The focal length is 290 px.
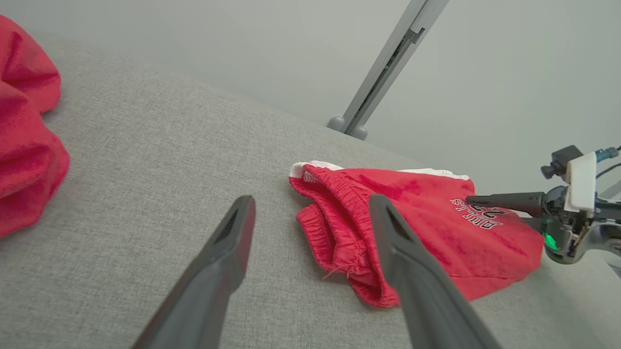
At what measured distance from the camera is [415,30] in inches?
24.33

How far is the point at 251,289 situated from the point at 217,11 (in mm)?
583

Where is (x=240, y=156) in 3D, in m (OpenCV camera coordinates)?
(-0.064, -0.016, 0.266)

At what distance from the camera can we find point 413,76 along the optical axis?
2.241 ft

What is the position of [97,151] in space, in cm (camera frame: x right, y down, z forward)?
(-15.1, -1.6, 20.5)

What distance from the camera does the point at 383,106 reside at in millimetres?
730

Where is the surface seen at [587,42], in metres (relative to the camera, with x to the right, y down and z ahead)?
(0.649, -0.312, 0.630)

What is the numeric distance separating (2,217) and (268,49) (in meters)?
0.583

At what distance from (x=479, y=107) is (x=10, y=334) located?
0.882m

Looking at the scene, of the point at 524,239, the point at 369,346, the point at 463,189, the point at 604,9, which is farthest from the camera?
the point at 604,9

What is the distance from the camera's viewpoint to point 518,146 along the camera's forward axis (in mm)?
825

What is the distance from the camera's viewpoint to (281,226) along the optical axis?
223 millimetres

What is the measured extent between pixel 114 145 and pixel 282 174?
13.4cm

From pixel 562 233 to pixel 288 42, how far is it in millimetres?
576

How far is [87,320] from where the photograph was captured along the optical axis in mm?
134

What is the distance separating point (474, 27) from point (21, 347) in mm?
797

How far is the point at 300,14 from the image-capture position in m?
0.589

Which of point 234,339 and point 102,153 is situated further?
point 102,153

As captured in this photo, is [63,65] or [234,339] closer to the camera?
[234,339]

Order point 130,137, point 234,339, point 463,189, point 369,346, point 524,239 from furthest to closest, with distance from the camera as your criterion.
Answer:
1. point 463,189
2. point 524,239
3. point 130,137
4. point 369,346
5. point 234,339

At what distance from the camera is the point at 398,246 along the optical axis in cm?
7.9

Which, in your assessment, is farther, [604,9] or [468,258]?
[604,9]

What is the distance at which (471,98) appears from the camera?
0.721 m
